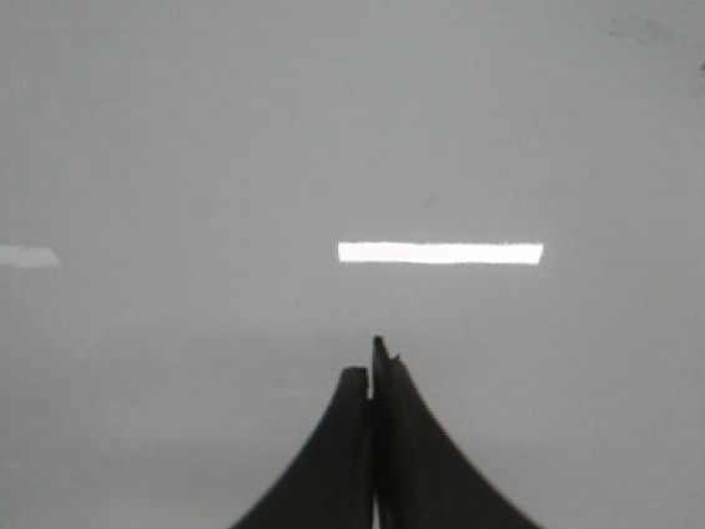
Let me know the depth of the surface at (63, 358).
Answer: 13.5 inches
Estimate how far from the lens the surface at (429, 336) is.
Answer: 12.8 inches
Estimate the camera's range to the surface at (588, 130).
Answer: 12.7 inches
